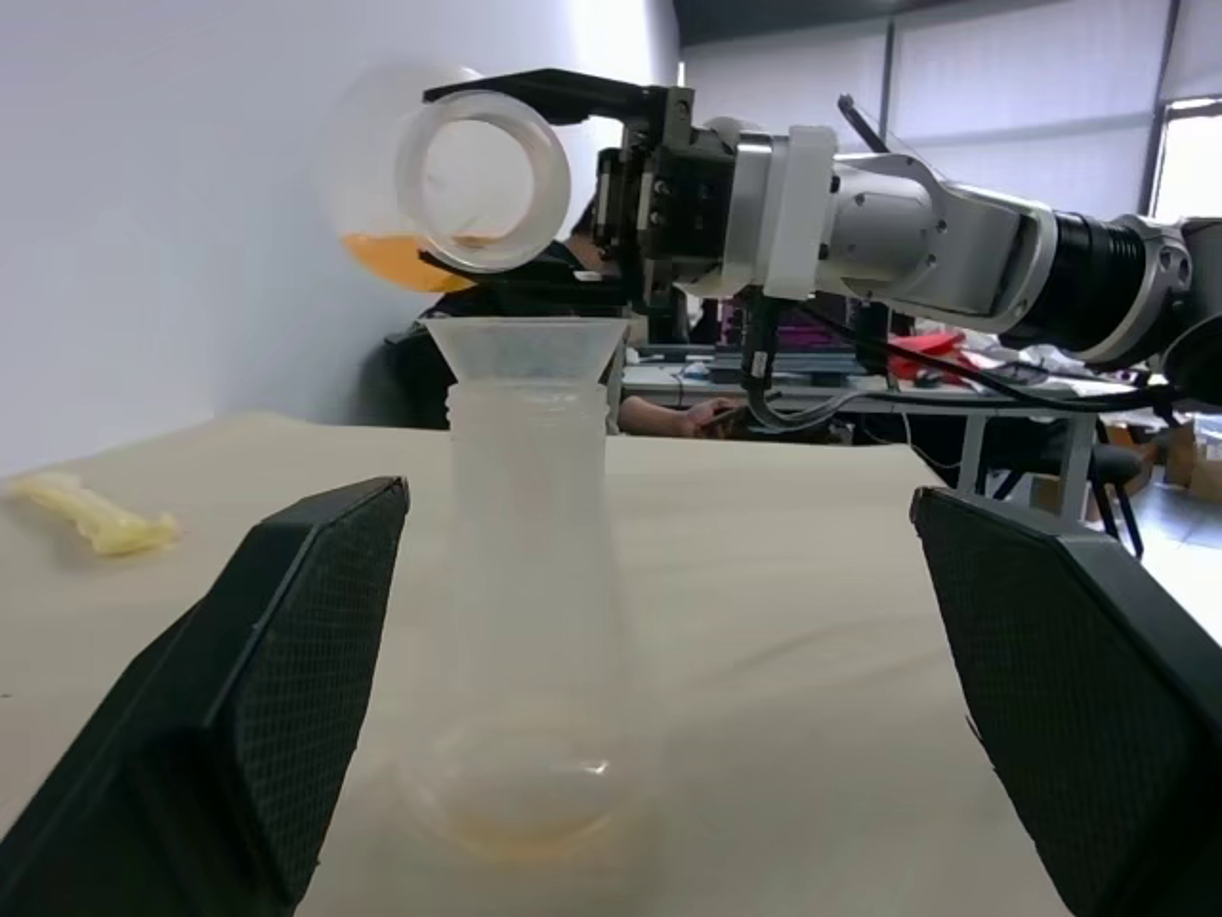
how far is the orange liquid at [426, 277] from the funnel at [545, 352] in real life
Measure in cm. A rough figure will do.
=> 8
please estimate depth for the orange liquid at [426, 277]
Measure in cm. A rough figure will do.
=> 25
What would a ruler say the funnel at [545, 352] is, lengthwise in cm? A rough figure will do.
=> 4
